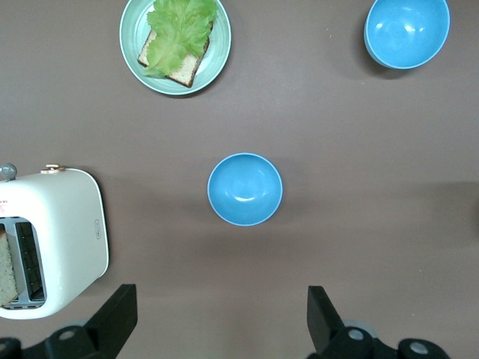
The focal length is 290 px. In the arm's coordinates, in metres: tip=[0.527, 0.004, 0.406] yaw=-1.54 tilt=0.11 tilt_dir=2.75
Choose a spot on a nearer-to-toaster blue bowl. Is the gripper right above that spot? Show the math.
Nearer-to-toaster blue bowl: pixel (245, 190)
Going straight down, the gripper lands at: (245, 176)
Offset right in the picture ≈ -0.001 m
Offset up in the picture ≈ -0.027 m
Picture right, in the arm's axes = (cos(yaw), sin(yaw)) = (cos(-1.54), sin(-1.54)) = (0.031, -1.000)
Picture up, in the arm's axes = (-sin(yaw), cos(yaw)) = (1.000, 0.031)
Move = offset right × picture right + offset up × picture up = -0.001 × (0.031, -1.000) + (-0.027) × (1.000, 0.031) = (-0.027, 0.000) m
Goal = tip + move = (0.527, 0.004) + (-0.027, 0.000) = (0.500, 0.004) m
Distance to move = √((-0.027)² + 0.000²) = 0.027 m
Lined up (within 0.02 m)? 0.027 ≥ 0.02, so no
